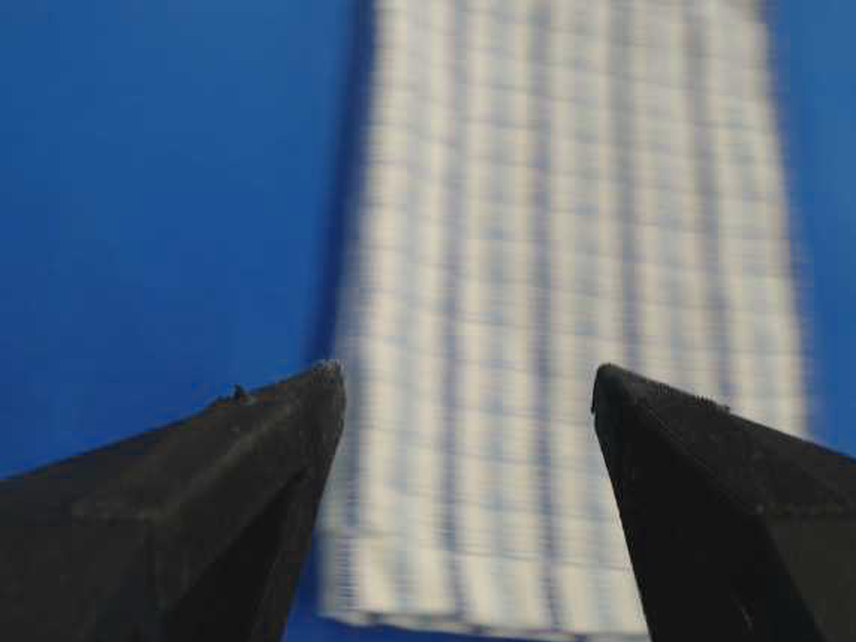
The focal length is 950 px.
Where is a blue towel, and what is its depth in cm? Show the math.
Location: (569, 300)
Endpoints: (343, 295), (799, 333)
Apparent size = √((799 - 343)² + (333 - 295)²) = 458 px
Actual size ≈ 14.2 cm
Depth = focal length × actual size / apparent size = 950 × 14.2 / 458 = 29.5 cm
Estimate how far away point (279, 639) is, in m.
0.13
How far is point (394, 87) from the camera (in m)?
0.28
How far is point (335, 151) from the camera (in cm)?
28.8
